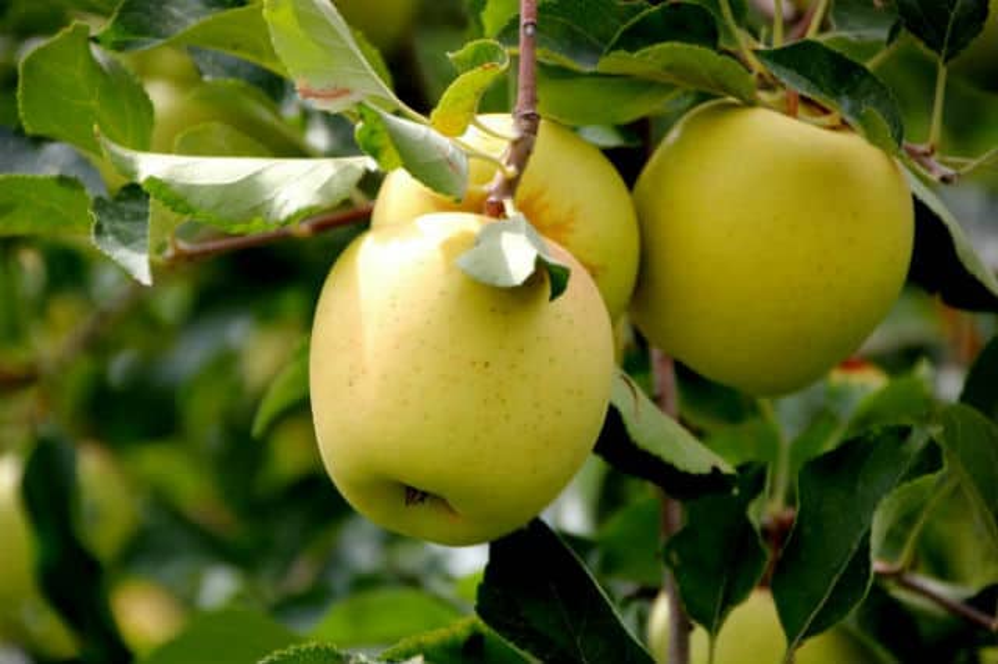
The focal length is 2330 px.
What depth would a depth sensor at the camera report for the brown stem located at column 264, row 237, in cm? 70 cm
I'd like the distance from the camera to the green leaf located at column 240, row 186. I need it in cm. 56 cm
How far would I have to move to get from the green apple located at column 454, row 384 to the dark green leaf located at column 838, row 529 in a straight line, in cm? 17 cm
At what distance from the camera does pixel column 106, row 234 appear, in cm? 60 cm
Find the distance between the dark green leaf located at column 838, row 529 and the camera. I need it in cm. 66 cm
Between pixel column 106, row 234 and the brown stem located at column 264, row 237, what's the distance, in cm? 10 cm
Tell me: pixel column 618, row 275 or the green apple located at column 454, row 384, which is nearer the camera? the green apple located at column 454, row 384
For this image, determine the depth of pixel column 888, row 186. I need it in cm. 64 cm
